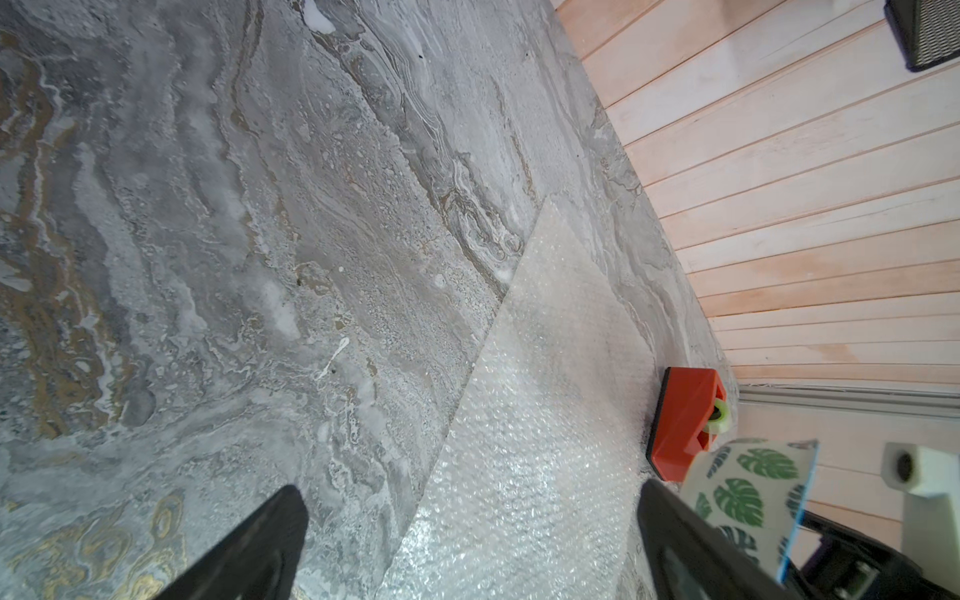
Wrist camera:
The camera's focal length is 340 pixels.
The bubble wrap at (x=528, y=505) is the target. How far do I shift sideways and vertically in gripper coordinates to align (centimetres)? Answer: 5.1 centimetres right, 19.5 centimetres down
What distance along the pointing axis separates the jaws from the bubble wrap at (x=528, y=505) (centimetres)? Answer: 13.1 centimetres
